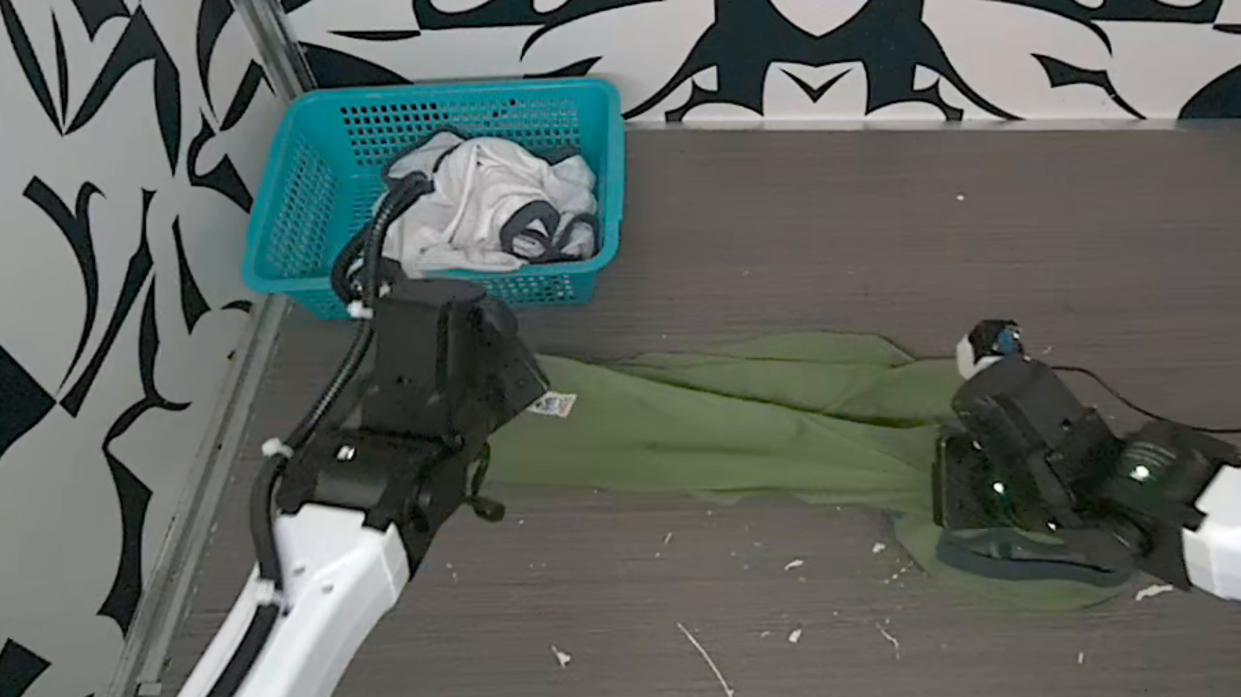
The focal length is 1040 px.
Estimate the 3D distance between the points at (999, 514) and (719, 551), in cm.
29.3
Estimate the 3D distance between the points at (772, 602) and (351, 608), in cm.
44.9
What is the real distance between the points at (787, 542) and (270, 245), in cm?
56.9
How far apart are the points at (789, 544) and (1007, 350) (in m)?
0.29
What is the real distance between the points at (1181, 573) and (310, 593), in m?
0.45
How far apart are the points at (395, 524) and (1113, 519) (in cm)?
38.6
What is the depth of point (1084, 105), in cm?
126.8
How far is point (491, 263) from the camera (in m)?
0.97
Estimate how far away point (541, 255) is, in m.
0.99
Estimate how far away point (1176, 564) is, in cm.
56.7
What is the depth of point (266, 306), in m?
1.14
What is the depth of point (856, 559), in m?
0.90
